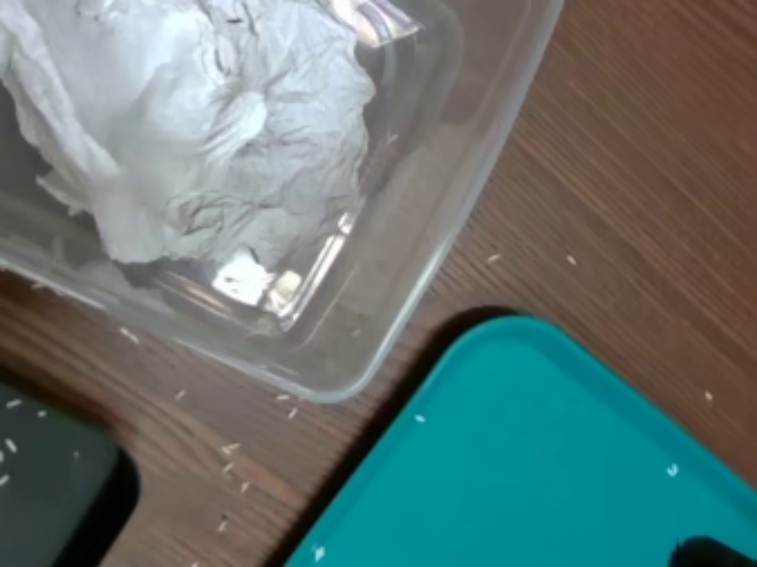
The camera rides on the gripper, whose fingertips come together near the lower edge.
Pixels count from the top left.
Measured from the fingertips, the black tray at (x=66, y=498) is 284mm away.
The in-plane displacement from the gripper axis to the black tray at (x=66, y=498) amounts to 121mm to the left and 162mm down.
